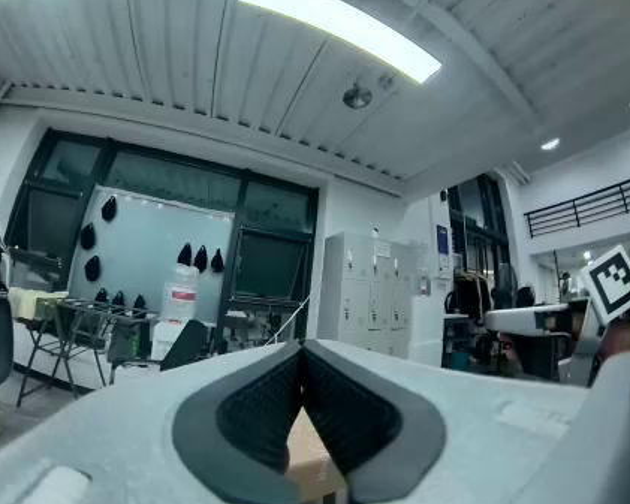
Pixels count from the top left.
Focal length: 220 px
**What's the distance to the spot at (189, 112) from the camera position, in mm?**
1952 mm or so.

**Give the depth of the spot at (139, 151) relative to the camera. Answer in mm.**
Roughly 2068 mm.

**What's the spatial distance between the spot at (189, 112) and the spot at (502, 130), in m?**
Somewhere around 3.410 m.

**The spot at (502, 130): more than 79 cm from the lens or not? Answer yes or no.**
Yes

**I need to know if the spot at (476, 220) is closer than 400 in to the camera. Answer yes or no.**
Yes

